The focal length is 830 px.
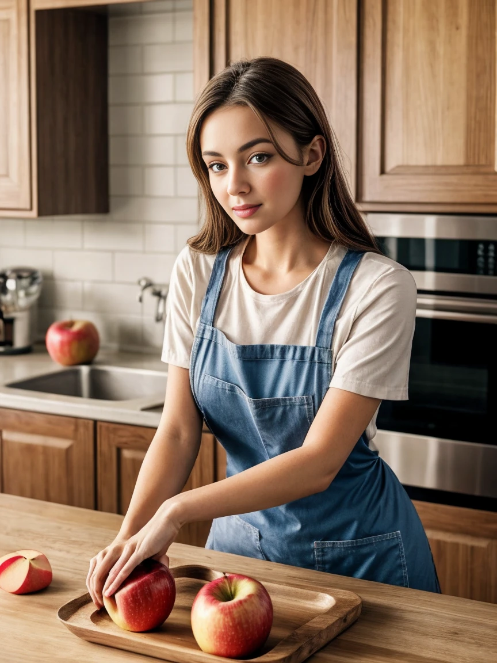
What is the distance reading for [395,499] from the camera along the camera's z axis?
5.06 ft

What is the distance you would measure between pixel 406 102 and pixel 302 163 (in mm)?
924

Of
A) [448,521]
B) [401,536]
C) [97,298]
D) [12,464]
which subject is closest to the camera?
[401,536]

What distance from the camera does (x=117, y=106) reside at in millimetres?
3121

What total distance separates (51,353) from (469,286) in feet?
5.14

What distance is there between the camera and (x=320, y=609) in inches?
45.7

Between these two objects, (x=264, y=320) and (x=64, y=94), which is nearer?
(x=264, y=320)

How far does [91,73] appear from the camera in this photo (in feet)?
10.0

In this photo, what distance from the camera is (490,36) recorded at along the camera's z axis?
83.1 inches

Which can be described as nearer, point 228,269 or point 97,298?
point 228,269

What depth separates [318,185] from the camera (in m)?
1.51

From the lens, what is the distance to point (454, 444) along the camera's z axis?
2.24 metres

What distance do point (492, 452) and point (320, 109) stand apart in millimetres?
1166

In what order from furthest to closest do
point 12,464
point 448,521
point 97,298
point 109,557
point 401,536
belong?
point 97,298 > point 12,464 > point 448,521 > point 401,536 > point 109,557

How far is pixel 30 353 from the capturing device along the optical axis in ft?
10.8

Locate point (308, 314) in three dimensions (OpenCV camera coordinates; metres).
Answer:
(0.11, -0.03, 1.49)

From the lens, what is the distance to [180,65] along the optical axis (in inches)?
117

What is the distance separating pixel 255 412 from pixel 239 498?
264 millimetres

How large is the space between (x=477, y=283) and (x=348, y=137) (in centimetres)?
54

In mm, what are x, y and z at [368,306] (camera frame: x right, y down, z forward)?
(201, -42, 1396)

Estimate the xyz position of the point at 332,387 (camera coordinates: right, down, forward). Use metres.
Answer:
(0.14, 0.09, 1.36)

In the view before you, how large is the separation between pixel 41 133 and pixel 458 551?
1910 millimetres

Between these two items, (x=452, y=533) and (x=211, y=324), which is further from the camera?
(x=452, y=533)
